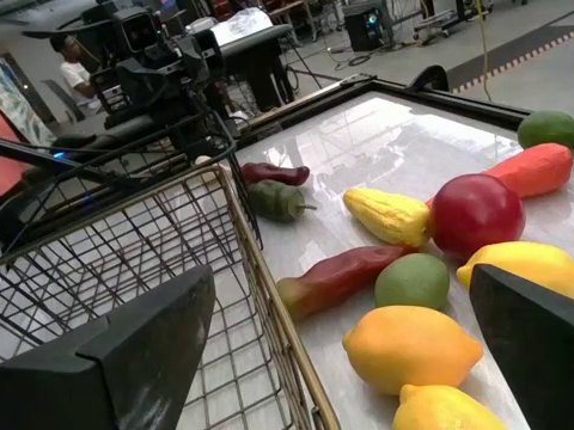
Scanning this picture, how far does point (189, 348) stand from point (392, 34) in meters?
4.707

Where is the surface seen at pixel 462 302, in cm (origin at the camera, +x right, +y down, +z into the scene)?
(13.1, 6.6, 28.3)

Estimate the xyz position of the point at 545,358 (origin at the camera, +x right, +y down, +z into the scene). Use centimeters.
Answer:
(5.2, 2.9, 7.5)

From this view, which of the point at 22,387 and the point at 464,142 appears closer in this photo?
the point at 22,387

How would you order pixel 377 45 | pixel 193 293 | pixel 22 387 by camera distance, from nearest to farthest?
1. pixel 22 387
2. pixel 193 293
3. pixel 377 45

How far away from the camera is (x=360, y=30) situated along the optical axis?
422.5 cm

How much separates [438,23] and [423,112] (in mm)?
4269

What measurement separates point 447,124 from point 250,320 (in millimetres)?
377

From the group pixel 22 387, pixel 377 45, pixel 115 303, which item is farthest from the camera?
pixel 377 45

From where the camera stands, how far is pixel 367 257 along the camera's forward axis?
31.8cm

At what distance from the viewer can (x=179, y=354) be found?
85 mm

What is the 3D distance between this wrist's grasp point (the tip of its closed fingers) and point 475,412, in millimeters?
129

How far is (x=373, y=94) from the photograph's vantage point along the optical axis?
2.349 feet

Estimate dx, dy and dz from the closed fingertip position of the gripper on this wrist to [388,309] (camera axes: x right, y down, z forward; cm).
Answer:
(4.8, 4.0, 12.8)

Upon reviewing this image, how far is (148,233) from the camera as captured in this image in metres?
0.561

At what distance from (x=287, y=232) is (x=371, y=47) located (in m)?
4.430

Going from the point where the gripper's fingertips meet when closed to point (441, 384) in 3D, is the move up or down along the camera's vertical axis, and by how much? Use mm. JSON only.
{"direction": "down", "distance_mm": 75}

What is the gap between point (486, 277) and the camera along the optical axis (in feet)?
0.315

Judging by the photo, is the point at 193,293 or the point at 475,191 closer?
the point at 193,293

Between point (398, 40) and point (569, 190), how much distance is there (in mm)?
4495

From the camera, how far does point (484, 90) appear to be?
2699mm

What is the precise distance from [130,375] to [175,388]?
2.0 cm

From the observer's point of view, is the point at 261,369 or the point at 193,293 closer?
the point at 193,293

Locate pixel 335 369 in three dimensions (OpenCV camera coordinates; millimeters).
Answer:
(34, 110, 271)

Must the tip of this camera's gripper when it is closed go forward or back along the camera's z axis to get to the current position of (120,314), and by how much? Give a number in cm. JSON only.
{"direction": "back", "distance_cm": 3.3}

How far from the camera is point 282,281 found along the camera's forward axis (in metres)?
0.319

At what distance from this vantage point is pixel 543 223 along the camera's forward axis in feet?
1.042
